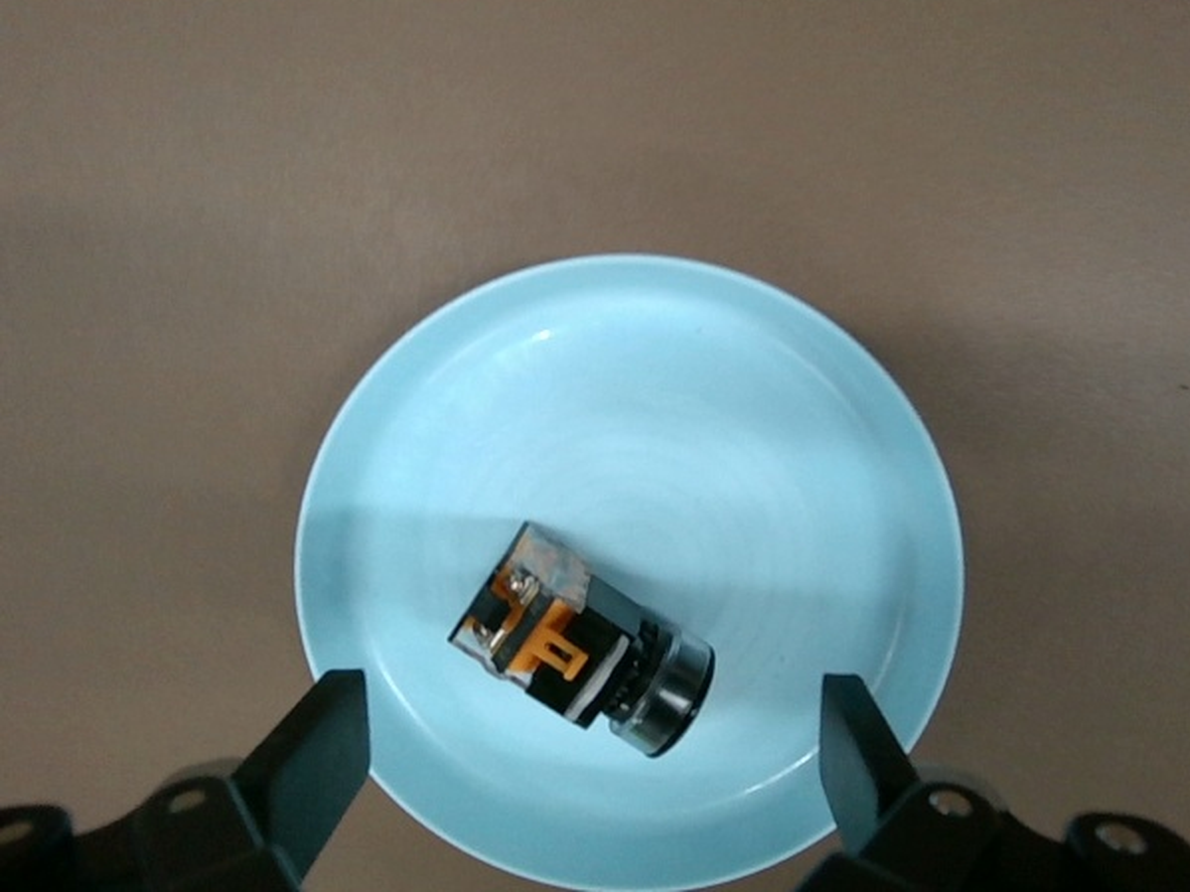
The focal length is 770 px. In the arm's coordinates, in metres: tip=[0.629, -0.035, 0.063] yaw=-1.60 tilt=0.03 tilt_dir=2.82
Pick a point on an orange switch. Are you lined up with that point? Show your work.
Orange switch: at (579, 638)
Going straight down, the gripper lands at: (603, 648)
Gap right in the image ≈ -0.006 m
Gap up in the image ≈ 0.003 m
Image right, in the arm's axes = (cos(yaw), sin(yaw)) = (cos(-1.60), sin(-1.60)) = (-0.029, -1.000)
Image up, in the arm's axes = (-sin(yaw), cos(yaw)) = (1.000, -0.029)
Move = gap right · image right + gap up · image up = -0.006 · (-0.029, -1.000) + 0.003 · (1.000, -0.029) = (0.003, 0.006) m
New position = tip + move = (0.629, -0.035) + (0.003, 0.006) = (0.632, -0.029) m
Distance to move = √(0.003² + 0.006²) = 0.007 m
Lined up (within 0.02 m)? 0.007 < 0.02, so yes
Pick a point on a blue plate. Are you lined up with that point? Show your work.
Blue plate: at (626, 436)
Going straight down, the gripper lands at: (603, 648)
Gap right in the image ≈ 0.007 m
Gap up in the image ≈ 0.051 m
Image right, in the arm's axes = (cos(yaw), sin(yaw)) = (cos(-1.60), sin(-1.60)) = (-0.029, -1.000)
Image up, in the arm's axes = (-sin(yaw), cos(yaw)) = (1.000, -0.029)
Move = gap right · image right + gap up · image up = 0.007 · (-0.029, -1.000) + 0.051 · (1.000, -0.029) = (0.051, -0.008) m
New position = tip + move = (0.629, -0.035) + (0.051, -0.008) = (0.680, -0.043) m
Distance to move = √(0.051² + (-0.008)²) = 0.052 m
Lined up (within 0.02 m)? 0.052 ≥ 0.02, so no
